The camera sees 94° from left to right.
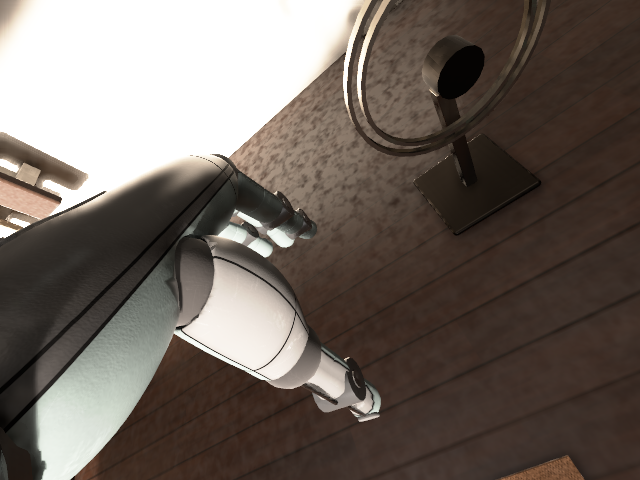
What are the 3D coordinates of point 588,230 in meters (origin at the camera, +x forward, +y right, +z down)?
(0.829, 0.744, -0.026)

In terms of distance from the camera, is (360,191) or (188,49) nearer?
(360,191)

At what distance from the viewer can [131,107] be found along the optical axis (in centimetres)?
172.2

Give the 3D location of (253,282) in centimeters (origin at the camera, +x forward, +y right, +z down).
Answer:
(9.1, -2.0, 1.3)

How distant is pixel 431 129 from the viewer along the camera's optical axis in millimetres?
1259

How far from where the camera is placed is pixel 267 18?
5.264 ft

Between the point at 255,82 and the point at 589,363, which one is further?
the point at 255,82

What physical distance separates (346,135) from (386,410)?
4.043ft

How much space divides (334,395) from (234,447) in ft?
4.329

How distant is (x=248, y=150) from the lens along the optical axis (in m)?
2.026

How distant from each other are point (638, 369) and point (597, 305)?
152mm

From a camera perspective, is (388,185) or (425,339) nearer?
(425,339)

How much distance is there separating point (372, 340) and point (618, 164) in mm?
894

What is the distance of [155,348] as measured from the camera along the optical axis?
67 mm

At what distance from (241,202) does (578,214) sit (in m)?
1.052

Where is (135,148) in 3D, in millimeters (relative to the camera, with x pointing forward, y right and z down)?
(1899, -1173, -582)

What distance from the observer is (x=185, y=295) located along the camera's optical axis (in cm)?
8.0

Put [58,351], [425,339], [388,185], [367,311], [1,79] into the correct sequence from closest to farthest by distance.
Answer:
[58,351] < [425,339] < [367,311] < [388,185] < [1,79]

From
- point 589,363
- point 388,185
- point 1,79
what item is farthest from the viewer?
point 1,79

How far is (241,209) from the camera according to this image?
16.1 centimetres

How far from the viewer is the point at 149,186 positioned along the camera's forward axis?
3.54 inches

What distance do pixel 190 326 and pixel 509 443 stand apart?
3.162 feet

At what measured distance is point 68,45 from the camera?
144.4cm
